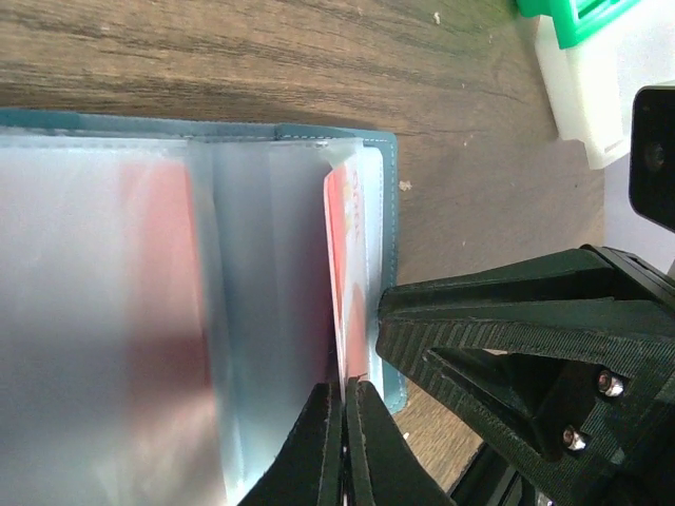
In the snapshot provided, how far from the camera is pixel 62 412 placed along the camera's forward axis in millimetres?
78

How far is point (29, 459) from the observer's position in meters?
0.074

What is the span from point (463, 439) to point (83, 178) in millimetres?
215

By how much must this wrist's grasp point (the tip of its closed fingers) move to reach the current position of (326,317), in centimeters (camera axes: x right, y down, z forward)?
(-0.5, -1.7, 2.3)

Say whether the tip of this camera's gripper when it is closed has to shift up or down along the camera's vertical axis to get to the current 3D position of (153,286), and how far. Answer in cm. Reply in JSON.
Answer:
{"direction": "up", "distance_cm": 2.8}

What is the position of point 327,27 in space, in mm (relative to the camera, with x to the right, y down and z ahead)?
(-4, -71, 127)

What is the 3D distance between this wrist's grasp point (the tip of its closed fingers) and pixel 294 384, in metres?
0.025

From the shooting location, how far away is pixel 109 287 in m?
0.083

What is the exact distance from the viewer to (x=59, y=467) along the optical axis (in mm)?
78

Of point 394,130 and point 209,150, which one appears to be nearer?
point 209,150

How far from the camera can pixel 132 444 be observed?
0.090m

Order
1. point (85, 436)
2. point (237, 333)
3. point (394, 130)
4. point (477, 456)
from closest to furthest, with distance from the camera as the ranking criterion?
point (85, 436)
point (237, 333)
point (394, 130)
point (477, 456)

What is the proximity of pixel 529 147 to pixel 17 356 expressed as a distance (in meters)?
0.297

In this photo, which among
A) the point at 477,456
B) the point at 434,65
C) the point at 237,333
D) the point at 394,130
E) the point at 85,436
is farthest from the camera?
the point at 477,456

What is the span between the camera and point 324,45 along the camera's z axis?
0.126 meters

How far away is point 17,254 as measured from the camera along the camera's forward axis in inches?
2.80

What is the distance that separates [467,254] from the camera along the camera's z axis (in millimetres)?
213

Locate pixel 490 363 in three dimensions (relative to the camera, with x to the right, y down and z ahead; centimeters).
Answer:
(5.4, 3.8, 14.8)

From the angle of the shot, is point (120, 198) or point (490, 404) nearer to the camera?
point (120, 198)

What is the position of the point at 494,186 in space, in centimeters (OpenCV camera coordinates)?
(8.7, -4.0, 23.6)

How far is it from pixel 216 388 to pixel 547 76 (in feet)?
0.975

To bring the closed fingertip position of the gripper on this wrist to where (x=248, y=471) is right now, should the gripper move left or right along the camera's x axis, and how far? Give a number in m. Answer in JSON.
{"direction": "left", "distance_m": 0.027}

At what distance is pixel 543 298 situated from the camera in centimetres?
14.0

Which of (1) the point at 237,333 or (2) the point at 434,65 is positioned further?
(2) the point at 434,65

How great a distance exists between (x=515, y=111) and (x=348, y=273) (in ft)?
0.661

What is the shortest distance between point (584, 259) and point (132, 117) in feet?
0.473

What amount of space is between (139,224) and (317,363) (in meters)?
0.059
